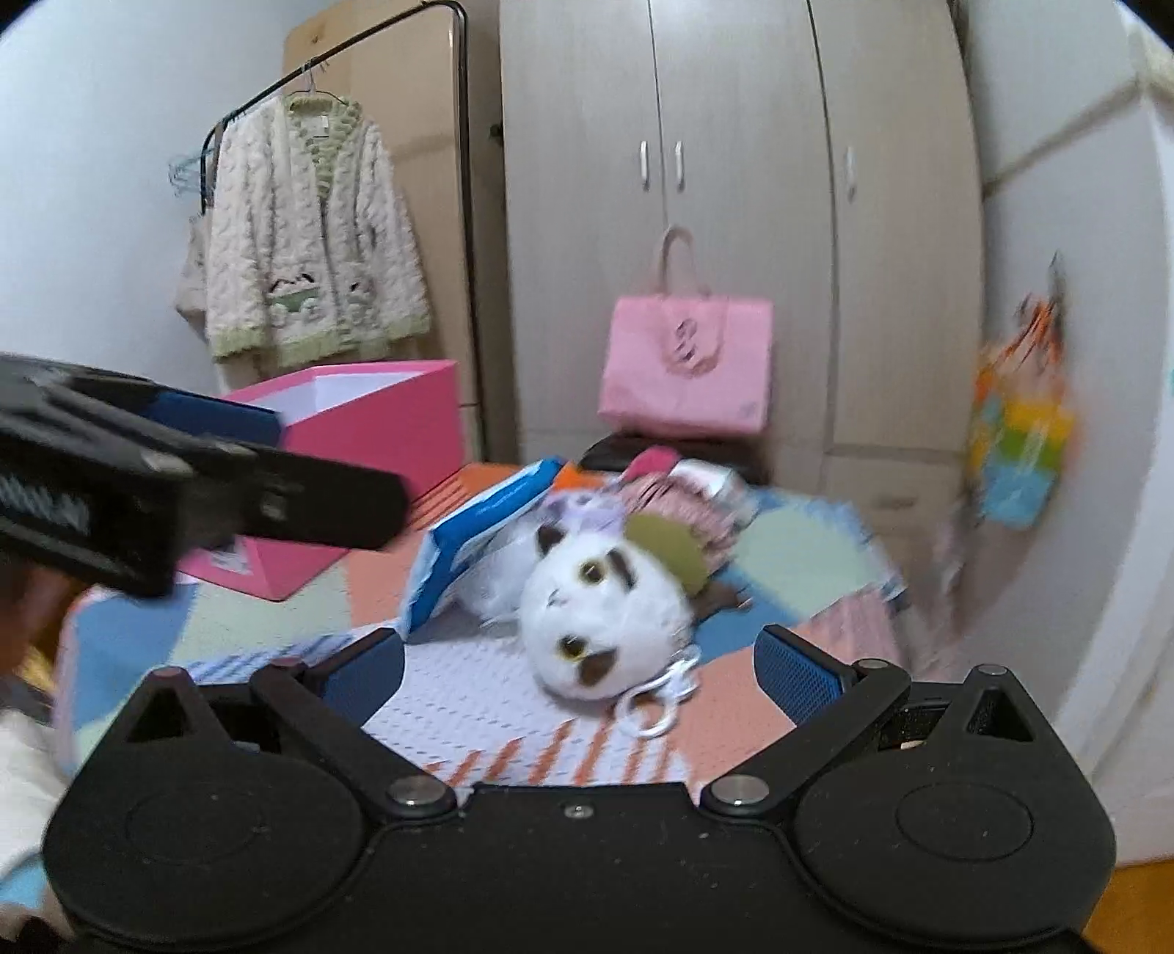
Operator: If the gripper picked up the pink box near x=385, y=415, would it bring it closer to the camera or farther from the camera to place it at the white plush toy? Format: JSON
Robot: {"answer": "closer"}
Operator: Is the measured width of the white plush toy below 12 centimeters? Format: JSON
Robot: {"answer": true}
Operator: The white plush toy doesn't move. Which way, right or left, does the pink box near x=385, y=415 need to travel in the image to reach it? Format: JSON
Robot: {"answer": "right"}
Operator: Which direction in the image, down or up, should the pink box near x=385, y=415 be moved toward the white plush toy? Format: JSON
Robot: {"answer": "down"}
